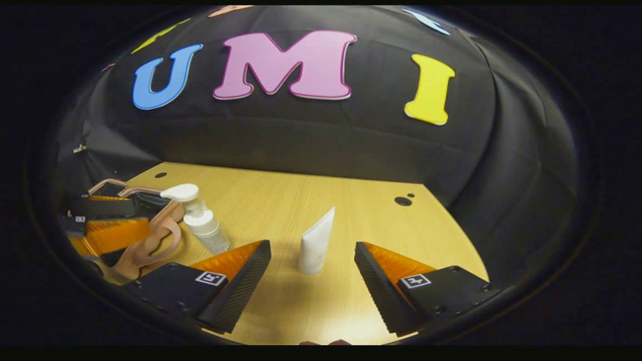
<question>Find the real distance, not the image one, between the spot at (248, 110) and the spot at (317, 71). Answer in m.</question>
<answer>Best guess: 0.23 m.</answer>
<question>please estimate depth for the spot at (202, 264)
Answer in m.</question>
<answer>I'd estimate 0.07 m.</answer>
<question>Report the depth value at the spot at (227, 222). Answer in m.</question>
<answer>It's about 0.30 m away.</answer>
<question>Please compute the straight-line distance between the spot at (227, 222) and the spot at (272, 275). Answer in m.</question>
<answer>Roughly 0.17 m in a straight line.</answer>
